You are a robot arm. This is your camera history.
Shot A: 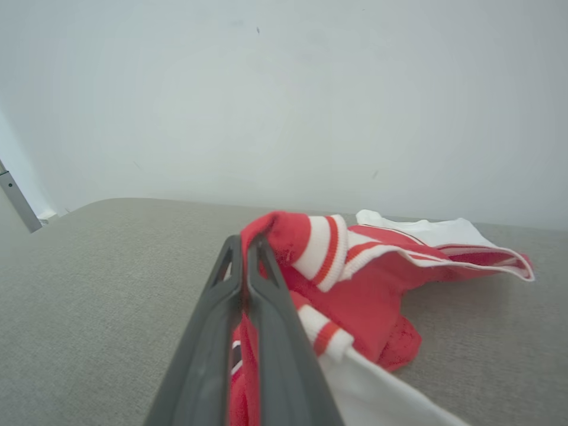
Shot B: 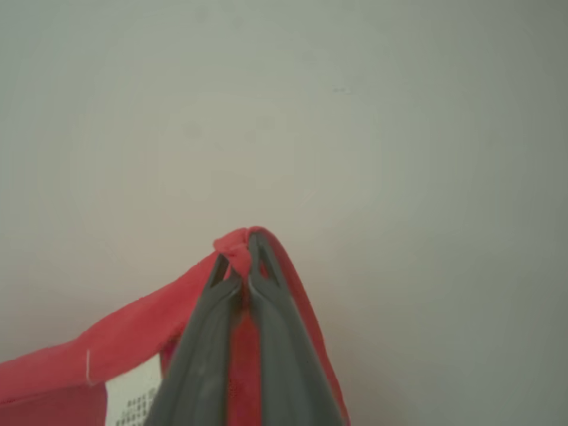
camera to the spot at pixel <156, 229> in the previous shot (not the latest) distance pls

39.9 cm.

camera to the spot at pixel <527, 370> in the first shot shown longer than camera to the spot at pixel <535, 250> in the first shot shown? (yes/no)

No.

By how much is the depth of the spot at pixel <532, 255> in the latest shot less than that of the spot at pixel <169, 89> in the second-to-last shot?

34.5 cm.

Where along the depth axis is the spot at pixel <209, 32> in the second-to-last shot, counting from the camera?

51.7 cm.

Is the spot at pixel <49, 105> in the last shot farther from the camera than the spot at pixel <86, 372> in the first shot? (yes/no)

Yes.

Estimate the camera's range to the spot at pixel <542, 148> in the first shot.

42.7 cm.

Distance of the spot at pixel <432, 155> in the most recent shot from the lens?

24.9 cm.

